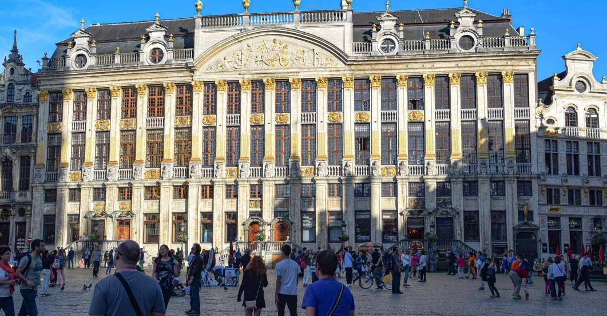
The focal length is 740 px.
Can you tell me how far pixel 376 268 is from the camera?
3114 centimetres

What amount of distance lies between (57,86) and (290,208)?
72.4 feet

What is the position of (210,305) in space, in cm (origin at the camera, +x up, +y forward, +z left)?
(-462, 2316, 290)

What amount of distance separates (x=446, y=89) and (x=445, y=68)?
5.04 ft

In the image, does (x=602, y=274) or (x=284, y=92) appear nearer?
(x=602, y=274)

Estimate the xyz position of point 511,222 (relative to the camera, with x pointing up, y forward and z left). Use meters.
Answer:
(-4.55, 52.68, -14.74)

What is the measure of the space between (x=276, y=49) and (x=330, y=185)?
11.3 m

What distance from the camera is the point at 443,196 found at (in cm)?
5387

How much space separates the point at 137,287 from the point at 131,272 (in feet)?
0.56

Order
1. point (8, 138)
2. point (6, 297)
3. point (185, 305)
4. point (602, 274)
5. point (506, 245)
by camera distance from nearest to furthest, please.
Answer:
1. point (6, 297)
2. point (185, 305)
3. point (602, 274)
4. point (506, 245)
5. point (8, 138)

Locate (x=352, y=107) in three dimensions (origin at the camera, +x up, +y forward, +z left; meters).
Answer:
(3.81, 55.74, -3.70)

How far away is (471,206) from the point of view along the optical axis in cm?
5349

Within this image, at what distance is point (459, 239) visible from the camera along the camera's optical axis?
52.7m

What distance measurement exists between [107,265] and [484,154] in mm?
27253

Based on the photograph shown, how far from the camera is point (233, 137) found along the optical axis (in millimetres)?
56930

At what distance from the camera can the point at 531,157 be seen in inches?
2110

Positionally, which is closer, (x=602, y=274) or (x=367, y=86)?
(x=602, y=274)

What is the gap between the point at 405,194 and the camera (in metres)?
54.0

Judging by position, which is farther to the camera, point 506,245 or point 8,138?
point 8,138

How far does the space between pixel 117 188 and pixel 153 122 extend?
5.89 meters

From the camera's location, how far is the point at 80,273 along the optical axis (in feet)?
144

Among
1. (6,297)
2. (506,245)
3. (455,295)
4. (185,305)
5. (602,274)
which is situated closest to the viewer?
(6,297)

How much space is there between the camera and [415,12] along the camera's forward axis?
197ft
